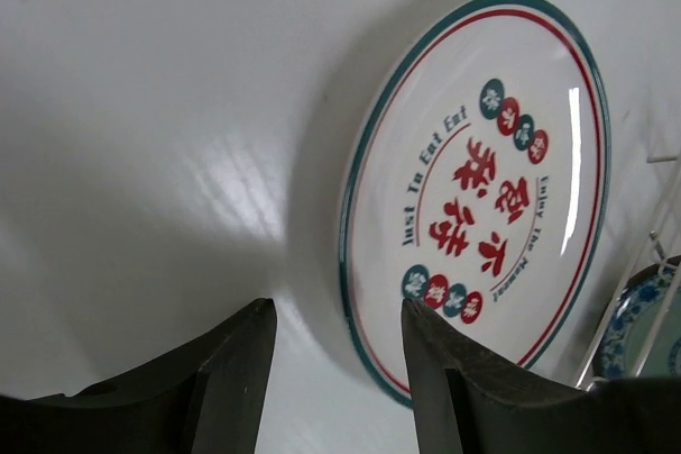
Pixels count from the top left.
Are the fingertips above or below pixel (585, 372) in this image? The fingertips appear above pixel (585, 372) in the image.
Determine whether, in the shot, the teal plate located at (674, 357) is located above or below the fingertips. In the shot, the teal plate located at (674, 357) is below the fingertips.
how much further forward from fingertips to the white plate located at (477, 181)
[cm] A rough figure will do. It's 7 centimetres.
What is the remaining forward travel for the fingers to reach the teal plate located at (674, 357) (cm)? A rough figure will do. Roughly 4 centimetres ahead of the tips.
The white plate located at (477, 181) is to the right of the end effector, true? Yep
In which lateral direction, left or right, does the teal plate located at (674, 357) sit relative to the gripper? Right, I think.
